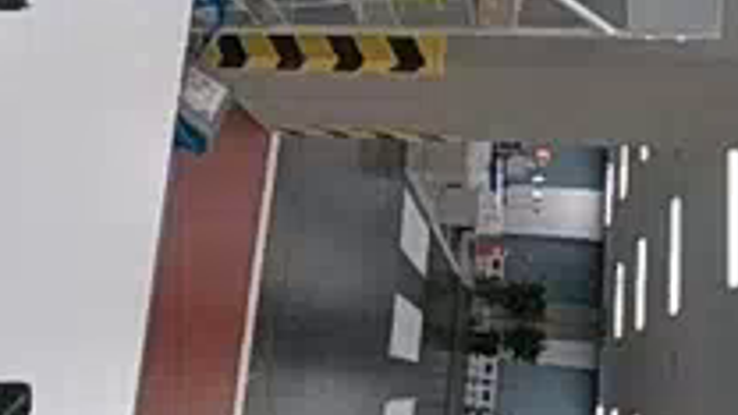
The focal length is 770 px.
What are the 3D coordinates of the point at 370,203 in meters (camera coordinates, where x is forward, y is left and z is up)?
(5.448, -0.002, 0.027)

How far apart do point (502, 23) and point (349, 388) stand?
3.65 m

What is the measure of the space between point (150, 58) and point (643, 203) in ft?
32.27

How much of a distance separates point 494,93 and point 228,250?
1178mm

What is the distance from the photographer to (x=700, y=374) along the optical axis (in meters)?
6.97

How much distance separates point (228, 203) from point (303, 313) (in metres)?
1.16

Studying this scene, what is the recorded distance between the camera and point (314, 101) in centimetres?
280.1

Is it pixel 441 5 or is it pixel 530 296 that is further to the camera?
pixel 530 296

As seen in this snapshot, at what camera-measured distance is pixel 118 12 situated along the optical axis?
1.566ft

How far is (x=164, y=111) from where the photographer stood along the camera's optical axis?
1.793 ft

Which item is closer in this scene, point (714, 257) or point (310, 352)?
point (310, 352)

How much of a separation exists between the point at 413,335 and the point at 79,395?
288.63 inches

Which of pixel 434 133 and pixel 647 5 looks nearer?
pixel 647 5

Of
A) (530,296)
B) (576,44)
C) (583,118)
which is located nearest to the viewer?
(576,44)

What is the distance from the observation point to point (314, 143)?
398.2cm

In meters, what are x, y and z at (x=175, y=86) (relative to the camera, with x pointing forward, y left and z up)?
(0.559, 0.143, 0.089)

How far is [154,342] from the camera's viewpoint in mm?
2429

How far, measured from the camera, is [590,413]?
1108.9 cm

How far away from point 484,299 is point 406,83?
9.33m

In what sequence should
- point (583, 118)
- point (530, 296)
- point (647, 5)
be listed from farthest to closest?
point (530, 296)
point (583, 118)
point (647, 5)

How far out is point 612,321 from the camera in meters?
10.93

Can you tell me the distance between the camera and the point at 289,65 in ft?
8.01

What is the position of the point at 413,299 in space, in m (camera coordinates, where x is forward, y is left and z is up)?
(7.551, -0.416, -0.894)
